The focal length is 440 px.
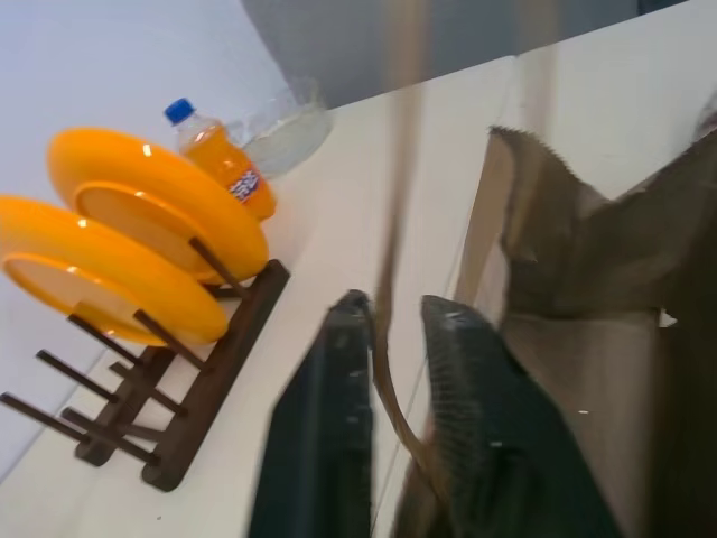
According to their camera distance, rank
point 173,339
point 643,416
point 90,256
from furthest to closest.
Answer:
point 173,339 → point 90,256 → point 643,416

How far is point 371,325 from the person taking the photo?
8.2cm

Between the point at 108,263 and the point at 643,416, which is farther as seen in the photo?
the point at 108,263

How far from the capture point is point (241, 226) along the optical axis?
33.5cm

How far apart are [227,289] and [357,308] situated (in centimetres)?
34.8

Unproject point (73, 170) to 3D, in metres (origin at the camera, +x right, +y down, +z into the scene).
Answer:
(-0.199, -0.071, 0.306)

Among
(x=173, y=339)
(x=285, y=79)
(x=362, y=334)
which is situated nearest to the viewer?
(x=362, y=334)

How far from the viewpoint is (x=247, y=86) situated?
67.6 centimetres

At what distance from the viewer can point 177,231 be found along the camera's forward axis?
33.4 cm

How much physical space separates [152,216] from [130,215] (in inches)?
0.81

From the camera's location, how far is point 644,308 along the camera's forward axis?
0.220 metres

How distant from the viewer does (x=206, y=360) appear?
355mm

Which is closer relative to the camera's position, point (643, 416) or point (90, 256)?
point (643, 416)

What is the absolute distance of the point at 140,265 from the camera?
0.843ft

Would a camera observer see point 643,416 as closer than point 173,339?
Yes

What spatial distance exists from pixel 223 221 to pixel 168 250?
7.5 cm

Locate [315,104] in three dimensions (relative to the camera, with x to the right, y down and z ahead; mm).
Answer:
(-57, -219, 578)

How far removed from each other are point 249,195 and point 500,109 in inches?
10.97

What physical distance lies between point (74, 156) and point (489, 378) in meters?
0.324

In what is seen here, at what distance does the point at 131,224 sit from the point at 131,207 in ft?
0.084

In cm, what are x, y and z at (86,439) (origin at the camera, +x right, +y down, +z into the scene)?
(-22.1, 13.7, 35.5)

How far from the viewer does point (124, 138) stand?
0.280 metres

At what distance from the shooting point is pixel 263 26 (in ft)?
2.202
